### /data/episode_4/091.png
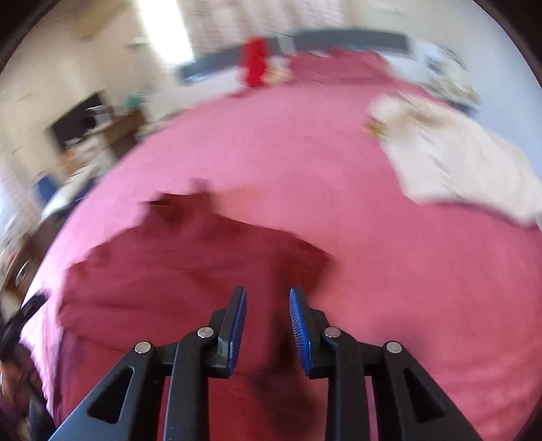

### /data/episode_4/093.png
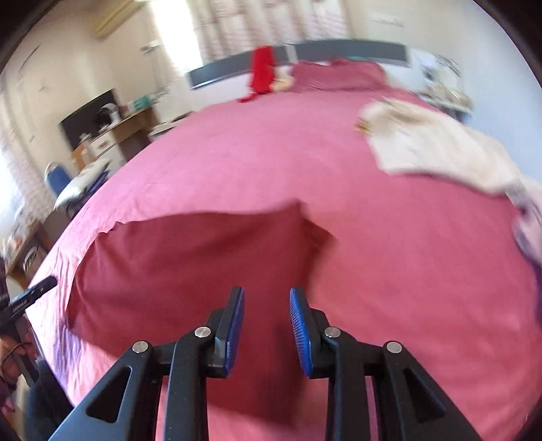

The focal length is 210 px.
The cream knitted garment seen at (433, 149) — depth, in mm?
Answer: 295
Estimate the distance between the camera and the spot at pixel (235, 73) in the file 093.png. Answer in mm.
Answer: 1418
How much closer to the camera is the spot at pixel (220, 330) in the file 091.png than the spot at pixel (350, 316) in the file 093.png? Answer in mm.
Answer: 89
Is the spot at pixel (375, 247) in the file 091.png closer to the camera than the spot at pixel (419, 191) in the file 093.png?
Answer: yes
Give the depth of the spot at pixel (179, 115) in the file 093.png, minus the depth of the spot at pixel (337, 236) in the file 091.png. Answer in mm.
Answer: 1547
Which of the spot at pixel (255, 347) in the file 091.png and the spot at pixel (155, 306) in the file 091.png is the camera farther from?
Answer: spot at pixel (155, 306) in the file 091.png
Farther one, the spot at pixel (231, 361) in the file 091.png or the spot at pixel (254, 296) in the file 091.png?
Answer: spot at pixel (254, 296) in the file 091.png
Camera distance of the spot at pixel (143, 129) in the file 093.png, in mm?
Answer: 1900
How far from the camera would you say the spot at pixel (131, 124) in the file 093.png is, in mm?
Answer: 1719
